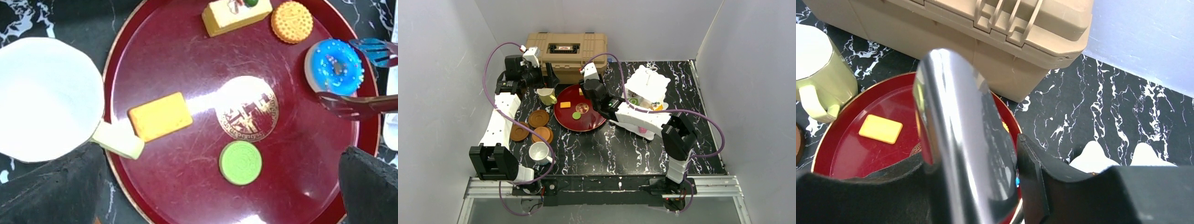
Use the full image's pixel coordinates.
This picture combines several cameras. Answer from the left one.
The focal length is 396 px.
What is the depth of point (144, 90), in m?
0.39
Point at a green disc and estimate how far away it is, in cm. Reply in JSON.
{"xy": [241, 163], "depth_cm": 40.2}
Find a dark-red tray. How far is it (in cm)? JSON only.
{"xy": [193, 200], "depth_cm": 38.9}
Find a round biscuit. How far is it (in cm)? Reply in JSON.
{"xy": [293, 22], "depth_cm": 43.8}
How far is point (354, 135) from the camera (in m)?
0.45
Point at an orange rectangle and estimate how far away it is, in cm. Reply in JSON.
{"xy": [159, 116], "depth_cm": 38.0}
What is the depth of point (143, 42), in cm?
39.4
